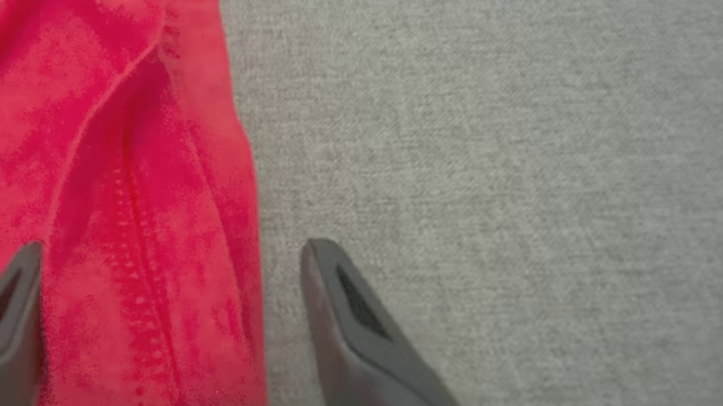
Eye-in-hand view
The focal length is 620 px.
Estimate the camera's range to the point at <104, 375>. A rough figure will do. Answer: Around 9 cm
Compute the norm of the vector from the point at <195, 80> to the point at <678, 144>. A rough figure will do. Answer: Around 10 cm
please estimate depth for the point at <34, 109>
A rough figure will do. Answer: Around 11 cm
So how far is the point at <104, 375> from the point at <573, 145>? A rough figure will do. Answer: Around 10 cm
